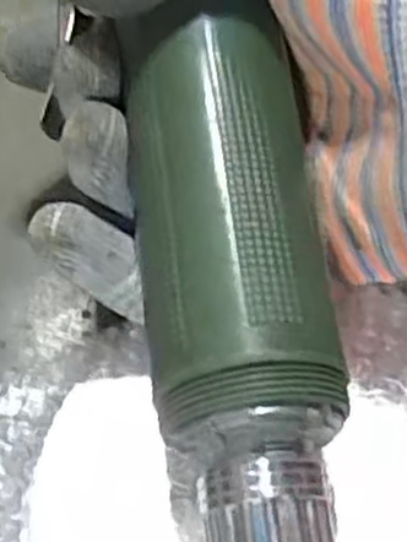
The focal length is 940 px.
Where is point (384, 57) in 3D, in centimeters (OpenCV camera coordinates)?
(3.7, -4.4, 19.8)

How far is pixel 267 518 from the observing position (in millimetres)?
171

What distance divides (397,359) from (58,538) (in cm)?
8.8

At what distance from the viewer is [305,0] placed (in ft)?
0.664

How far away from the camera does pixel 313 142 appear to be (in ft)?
0.718

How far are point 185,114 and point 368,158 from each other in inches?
1.58

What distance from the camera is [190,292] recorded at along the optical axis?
0.183 m

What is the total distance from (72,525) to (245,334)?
63 millimetres

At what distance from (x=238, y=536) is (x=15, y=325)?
0.105 metres

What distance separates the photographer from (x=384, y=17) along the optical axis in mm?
194

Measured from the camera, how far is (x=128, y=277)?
21.3 centimetres

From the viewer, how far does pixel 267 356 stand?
0.175 metres

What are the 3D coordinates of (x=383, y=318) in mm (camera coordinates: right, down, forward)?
(43, 12, 229)

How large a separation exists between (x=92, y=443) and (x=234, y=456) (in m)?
0.047

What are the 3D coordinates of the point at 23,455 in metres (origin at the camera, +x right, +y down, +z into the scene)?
(-0.041, 0.043, 0.215)

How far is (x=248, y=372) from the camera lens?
174 millimetres

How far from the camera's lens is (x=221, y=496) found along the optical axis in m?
0.175
